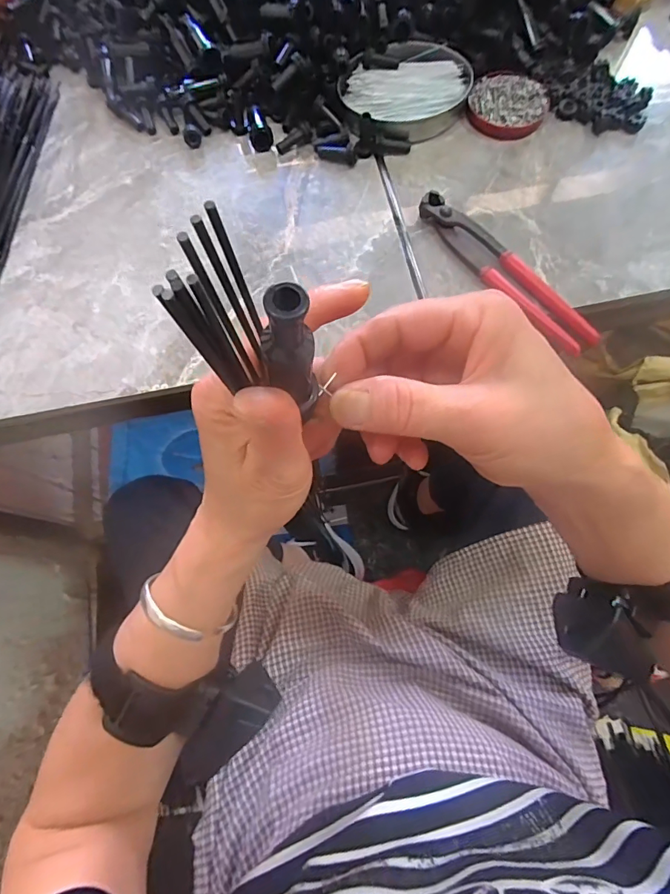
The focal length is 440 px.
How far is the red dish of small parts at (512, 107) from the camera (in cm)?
46.3
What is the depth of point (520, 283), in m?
0.393
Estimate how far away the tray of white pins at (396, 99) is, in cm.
45.9
